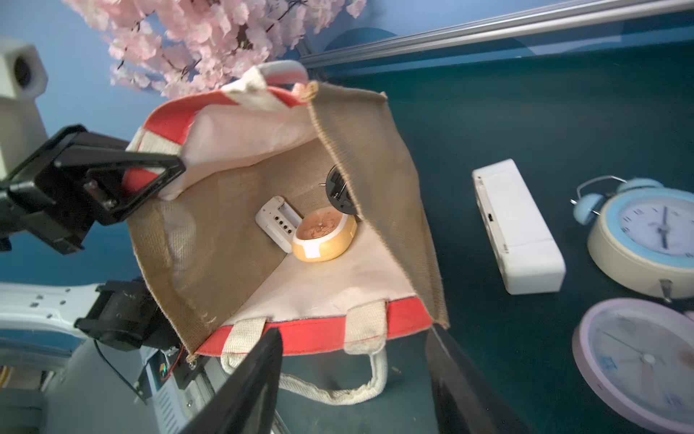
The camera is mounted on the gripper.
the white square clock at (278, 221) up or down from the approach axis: down
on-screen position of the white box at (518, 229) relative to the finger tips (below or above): above
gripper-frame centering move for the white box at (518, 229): right: 18.0cm, down: 4.2cm
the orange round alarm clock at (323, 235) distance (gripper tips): 26.1cm
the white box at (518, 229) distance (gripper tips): 24.4cm
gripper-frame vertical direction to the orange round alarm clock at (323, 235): down
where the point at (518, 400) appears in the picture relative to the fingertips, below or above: below
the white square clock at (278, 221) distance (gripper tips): 30.7cm
